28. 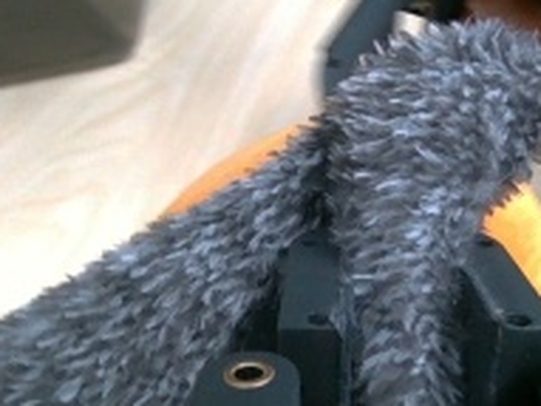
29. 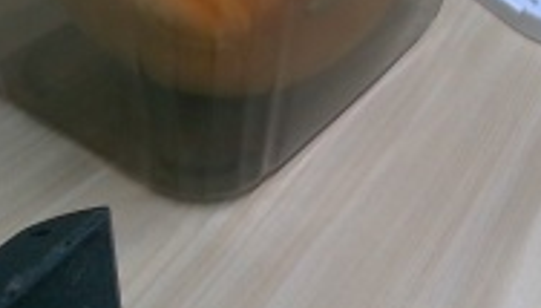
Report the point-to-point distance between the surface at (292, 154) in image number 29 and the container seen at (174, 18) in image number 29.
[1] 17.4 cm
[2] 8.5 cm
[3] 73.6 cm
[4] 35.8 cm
[2]
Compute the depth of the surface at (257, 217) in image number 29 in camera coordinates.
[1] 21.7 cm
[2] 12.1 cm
[1]
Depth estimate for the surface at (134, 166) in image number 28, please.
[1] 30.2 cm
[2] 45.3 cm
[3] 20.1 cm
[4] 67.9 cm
[1]
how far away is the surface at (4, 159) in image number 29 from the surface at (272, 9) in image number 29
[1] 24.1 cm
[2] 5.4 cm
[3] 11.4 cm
[3]
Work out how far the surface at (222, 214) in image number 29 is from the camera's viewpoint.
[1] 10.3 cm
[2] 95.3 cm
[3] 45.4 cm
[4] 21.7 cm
[4]
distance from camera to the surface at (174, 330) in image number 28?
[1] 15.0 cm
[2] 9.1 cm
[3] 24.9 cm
[2]
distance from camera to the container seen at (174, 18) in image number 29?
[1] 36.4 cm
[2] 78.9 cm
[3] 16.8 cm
[3]
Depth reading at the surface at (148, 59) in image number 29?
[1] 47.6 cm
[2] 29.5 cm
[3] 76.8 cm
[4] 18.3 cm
[4]
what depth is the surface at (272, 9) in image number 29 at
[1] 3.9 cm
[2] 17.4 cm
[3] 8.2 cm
[2]
